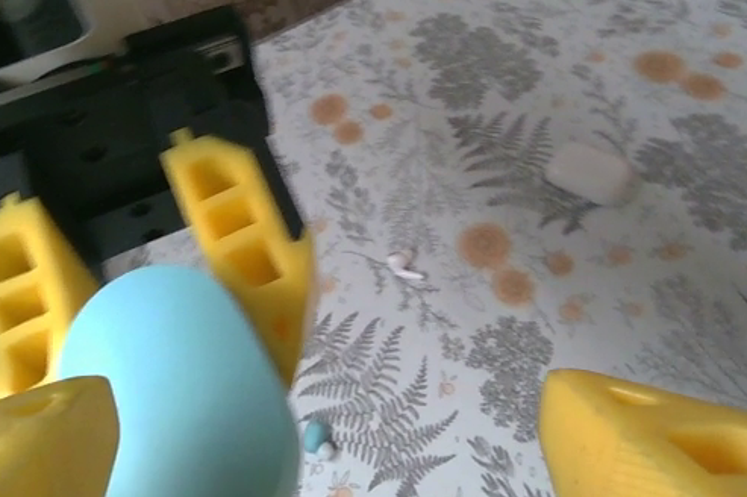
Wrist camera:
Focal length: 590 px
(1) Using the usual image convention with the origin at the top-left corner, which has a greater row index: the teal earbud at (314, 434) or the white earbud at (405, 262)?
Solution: The teal earbud
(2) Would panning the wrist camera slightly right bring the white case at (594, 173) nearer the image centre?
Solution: Yes
